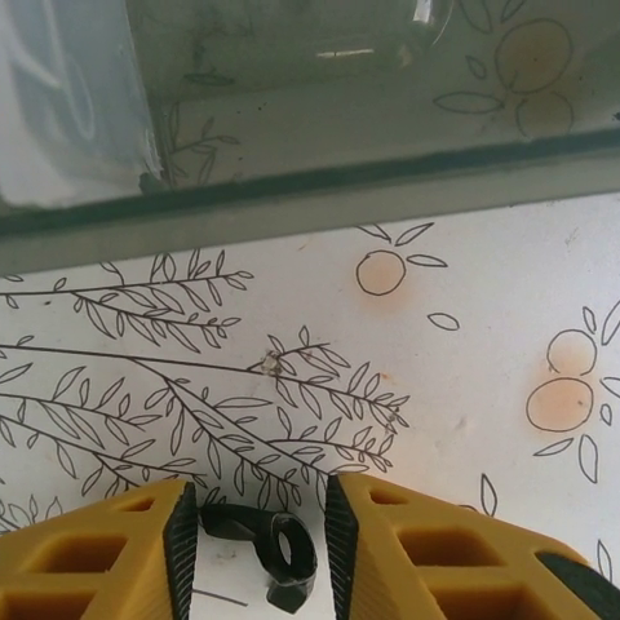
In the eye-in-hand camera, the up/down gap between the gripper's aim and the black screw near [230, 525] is 4 millimeters down.
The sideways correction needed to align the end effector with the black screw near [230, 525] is 6 millimeters to the left.
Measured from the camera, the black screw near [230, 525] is 93 millimeters away.
